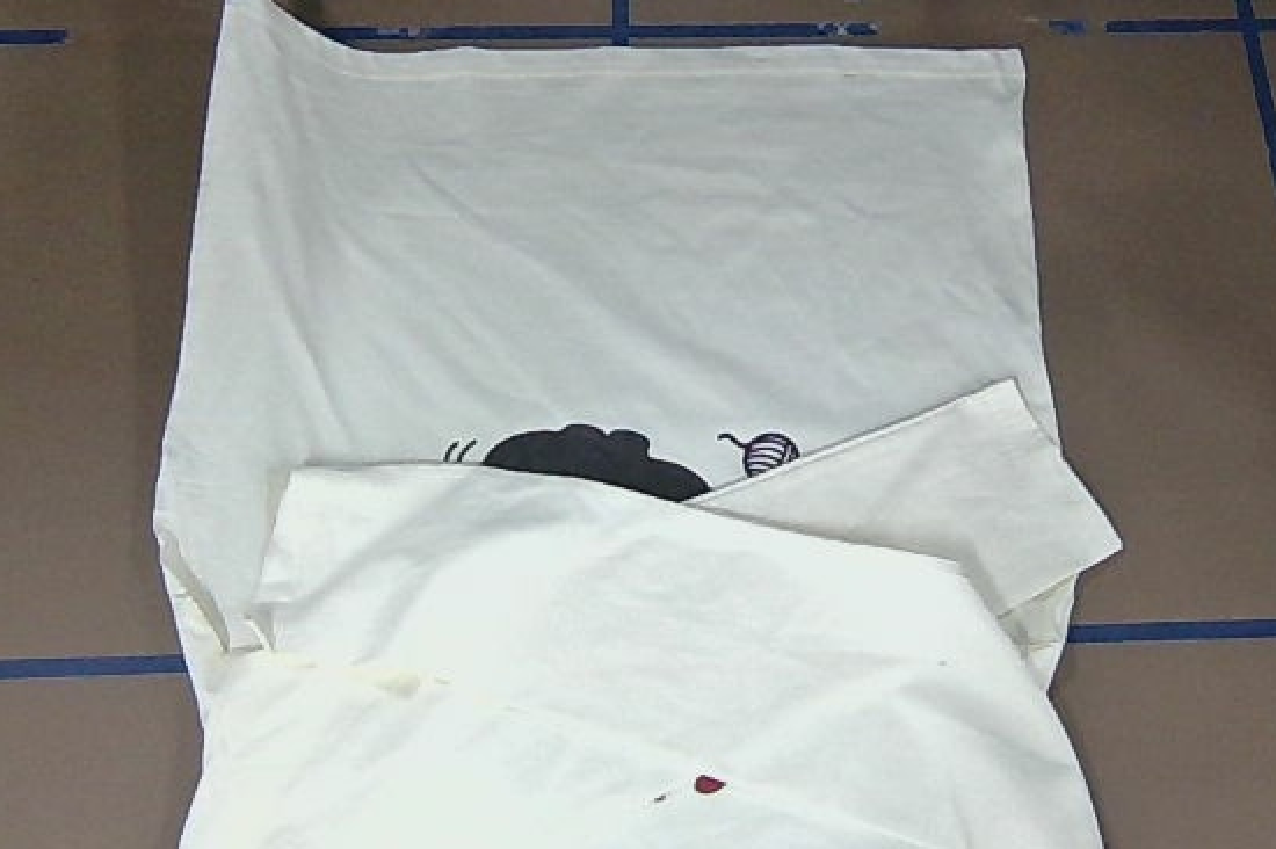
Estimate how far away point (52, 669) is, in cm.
81.5
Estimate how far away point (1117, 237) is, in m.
0.956
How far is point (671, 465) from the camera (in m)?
0.876
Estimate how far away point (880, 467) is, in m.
0.878
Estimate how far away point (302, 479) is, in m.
0.846
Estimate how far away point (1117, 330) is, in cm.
92.8
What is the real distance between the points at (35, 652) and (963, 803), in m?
0.478
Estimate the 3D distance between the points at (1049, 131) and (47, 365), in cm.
59.8
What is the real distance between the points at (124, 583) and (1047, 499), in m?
0.495
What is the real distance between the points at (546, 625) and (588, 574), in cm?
3.5
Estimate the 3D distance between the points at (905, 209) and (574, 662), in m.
0.337
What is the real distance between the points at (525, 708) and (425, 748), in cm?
5.3
